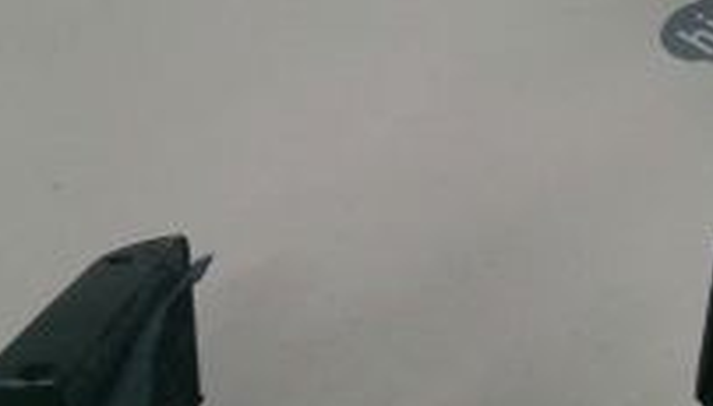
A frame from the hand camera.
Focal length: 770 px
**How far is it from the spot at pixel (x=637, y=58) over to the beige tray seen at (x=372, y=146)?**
6.8 centimetres.

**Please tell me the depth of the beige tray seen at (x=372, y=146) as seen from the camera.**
16.3 centimetres.

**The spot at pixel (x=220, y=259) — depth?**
14.7 centimetres.

